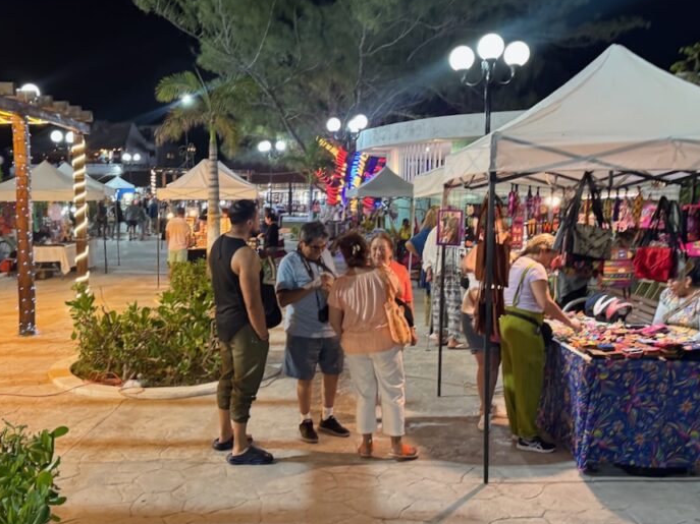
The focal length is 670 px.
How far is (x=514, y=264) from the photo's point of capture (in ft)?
17.3

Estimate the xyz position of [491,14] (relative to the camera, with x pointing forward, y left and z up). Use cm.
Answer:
(2609, -532, 939)

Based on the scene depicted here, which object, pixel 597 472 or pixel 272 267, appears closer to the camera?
pixel 597 472

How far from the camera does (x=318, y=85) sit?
1066 inches

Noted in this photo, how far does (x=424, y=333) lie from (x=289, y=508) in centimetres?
590

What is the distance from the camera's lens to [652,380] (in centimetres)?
472

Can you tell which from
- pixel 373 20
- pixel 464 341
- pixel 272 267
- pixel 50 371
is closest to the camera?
pixel 50 371

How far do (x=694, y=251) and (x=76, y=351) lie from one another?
671cm

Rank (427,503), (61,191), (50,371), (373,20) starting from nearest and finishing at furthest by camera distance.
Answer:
(427,503)
(50,371)
(61,191)
(373,20)

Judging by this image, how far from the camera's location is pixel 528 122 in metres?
4.63

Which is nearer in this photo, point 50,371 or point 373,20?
point 50,371

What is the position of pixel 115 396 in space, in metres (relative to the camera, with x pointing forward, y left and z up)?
(6.28, 2.27, -1.30)

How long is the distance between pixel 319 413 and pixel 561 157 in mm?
2954

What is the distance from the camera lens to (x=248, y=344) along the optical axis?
4586mm

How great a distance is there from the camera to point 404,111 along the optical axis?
30357 millimetres

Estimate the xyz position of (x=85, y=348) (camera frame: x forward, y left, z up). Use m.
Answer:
(6.88, 2.81, -0.92)

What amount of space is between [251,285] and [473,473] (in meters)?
2.05

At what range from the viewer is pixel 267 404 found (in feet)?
20.6

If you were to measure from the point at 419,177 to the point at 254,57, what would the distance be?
52.5 ft

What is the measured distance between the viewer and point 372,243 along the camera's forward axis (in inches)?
210

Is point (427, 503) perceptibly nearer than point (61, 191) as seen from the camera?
Yes

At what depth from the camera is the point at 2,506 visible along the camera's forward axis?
7.70ft

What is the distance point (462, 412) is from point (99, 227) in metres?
26.6
